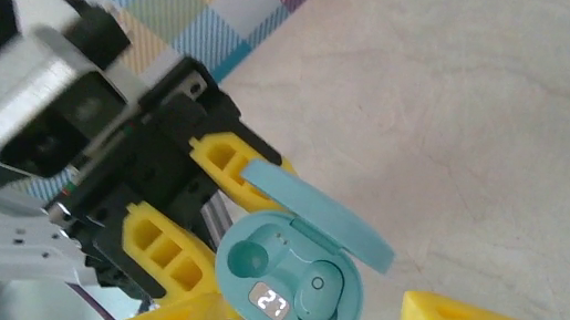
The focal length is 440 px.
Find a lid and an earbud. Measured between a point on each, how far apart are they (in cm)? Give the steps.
Lid: at (330, 218), depth: about 12.8 cm
Earbud: at (318, 293), depth: about 14.6 cm
Difference across the image: about 2.9 cm
Depth difference = 14.6 - 12.8 = 1.8 cm
Distance = sqrt(difference across the image^2 + depth difference^2) = sqrt(2.9^2 + 1.8^2) = 3.4 cm
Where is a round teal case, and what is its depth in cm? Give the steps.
Pixel: (286, 271)
Edge pixels: (230, 228), (362, 303)
Apparent size = sqrt((362 - 230)^2 + (303 - 228)^2) = 152 px
Physical size: about 5.6 cm
Distance from the camera = focal length * physical size / apparent size = 440 * 5.6 / 152 = 16.2 cm
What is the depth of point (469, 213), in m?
0.397
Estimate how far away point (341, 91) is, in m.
0.543
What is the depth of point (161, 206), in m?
0.212
